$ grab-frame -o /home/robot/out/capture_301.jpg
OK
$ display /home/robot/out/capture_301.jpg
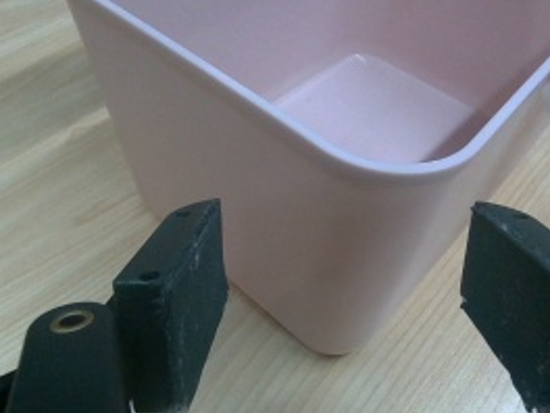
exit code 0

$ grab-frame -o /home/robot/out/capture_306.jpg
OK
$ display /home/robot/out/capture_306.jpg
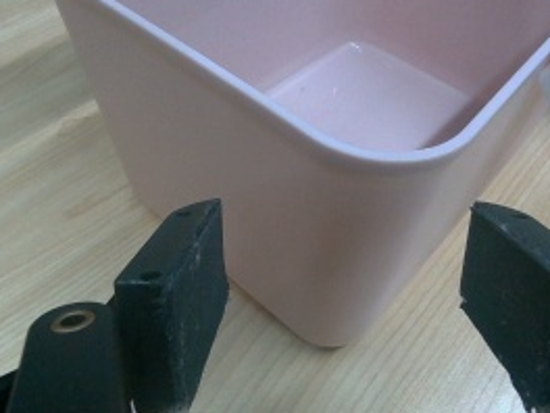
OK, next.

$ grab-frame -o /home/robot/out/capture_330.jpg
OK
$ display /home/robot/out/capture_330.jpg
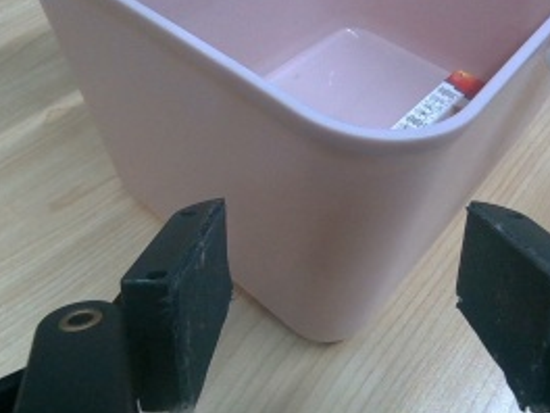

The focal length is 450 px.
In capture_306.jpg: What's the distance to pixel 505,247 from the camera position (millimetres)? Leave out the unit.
84

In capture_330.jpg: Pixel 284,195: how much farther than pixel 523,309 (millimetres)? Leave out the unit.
45

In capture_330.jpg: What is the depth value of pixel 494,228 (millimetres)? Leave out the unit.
86

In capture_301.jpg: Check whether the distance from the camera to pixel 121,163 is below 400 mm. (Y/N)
Y.

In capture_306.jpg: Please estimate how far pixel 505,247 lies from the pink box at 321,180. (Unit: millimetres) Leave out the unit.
44

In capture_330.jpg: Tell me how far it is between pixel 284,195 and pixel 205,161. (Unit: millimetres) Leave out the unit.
27

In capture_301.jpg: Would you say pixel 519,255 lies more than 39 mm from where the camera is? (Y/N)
Y.

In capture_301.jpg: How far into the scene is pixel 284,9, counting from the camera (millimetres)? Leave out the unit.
274

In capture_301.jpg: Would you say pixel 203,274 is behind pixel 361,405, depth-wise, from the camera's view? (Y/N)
N.

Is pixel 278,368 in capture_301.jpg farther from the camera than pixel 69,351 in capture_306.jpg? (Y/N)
Y.

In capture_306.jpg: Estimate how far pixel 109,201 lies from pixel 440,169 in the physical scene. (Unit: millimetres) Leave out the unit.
189

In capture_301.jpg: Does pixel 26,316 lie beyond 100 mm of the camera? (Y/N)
Y.

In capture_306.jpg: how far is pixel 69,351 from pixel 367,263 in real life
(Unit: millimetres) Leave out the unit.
92

